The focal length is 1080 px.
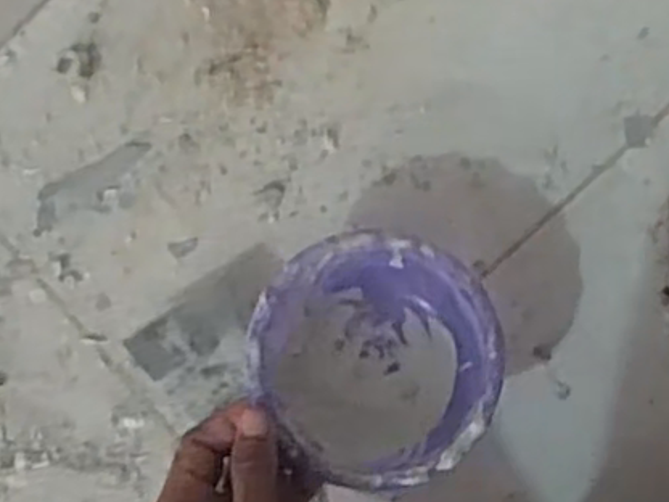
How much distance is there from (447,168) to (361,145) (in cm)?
5.0

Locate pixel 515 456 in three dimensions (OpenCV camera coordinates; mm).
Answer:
(100, 114, 590)

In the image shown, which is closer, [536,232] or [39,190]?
[536,232]

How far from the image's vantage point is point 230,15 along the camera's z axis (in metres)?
0.610

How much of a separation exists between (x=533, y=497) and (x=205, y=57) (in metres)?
0.306

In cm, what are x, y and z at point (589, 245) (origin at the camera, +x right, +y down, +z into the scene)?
(13.9, -0.3, 57.8)

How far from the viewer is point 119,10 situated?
2.053ft

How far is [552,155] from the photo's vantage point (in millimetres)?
579

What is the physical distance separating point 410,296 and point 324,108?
0.115 meters

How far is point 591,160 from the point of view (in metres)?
0.575

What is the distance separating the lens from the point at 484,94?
1.921ft

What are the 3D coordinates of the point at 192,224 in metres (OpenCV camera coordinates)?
(-0.081, -0.015, 0.625)

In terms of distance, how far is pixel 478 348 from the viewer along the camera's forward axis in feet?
1.819

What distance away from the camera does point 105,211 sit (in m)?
0.630

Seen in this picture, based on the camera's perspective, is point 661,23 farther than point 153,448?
No

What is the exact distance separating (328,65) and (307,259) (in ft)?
0.382

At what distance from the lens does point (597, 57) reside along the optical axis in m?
0.573

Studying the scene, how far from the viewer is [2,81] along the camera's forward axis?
2.114 feet

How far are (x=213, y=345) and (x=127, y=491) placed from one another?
113 millimetres

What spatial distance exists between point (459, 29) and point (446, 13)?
0.037 ft
